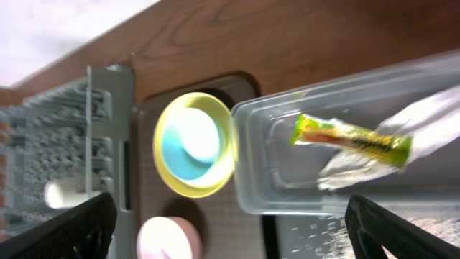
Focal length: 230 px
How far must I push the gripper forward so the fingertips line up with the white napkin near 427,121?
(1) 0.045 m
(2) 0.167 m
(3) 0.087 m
2
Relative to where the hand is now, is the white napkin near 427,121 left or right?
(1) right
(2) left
1
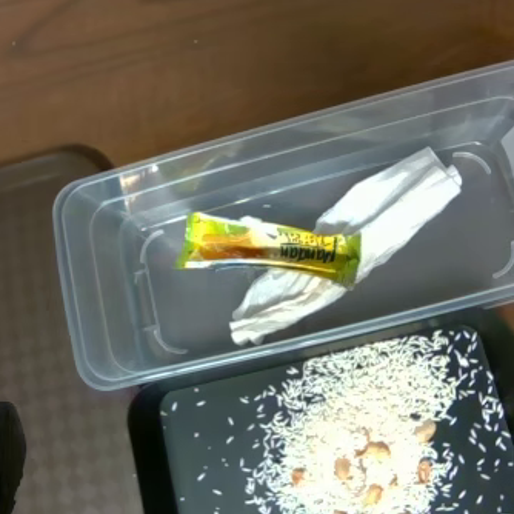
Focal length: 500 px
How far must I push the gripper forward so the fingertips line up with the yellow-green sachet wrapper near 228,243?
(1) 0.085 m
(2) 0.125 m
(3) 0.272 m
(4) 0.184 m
3
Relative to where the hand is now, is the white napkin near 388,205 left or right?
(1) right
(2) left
1
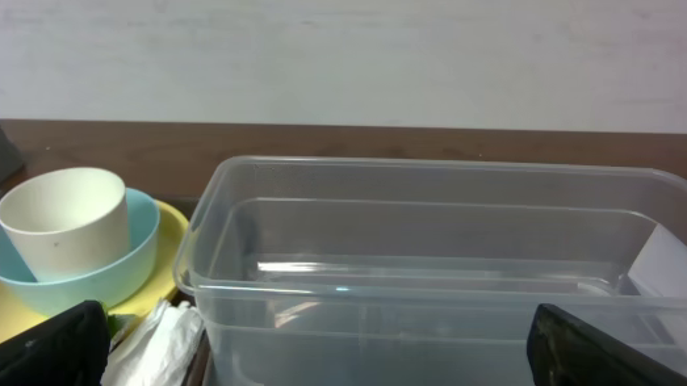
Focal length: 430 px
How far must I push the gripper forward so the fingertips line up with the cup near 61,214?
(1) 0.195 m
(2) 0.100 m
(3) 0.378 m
1
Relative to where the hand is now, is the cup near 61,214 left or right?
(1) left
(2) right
1
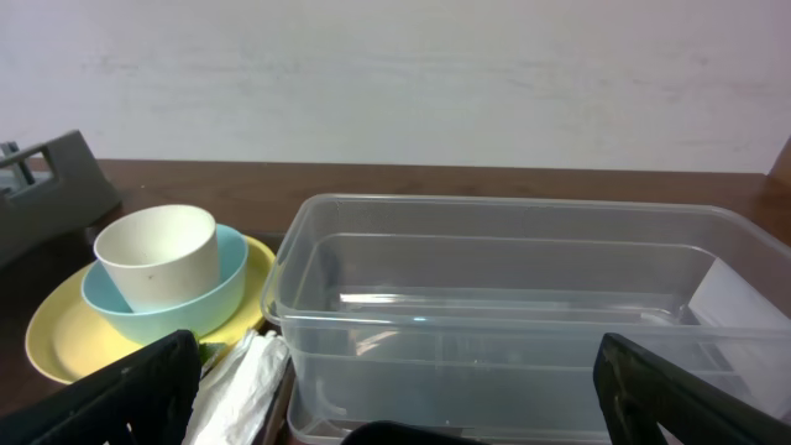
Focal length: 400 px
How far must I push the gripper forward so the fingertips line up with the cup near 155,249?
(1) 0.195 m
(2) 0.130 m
1
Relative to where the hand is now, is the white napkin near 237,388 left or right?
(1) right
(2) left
2
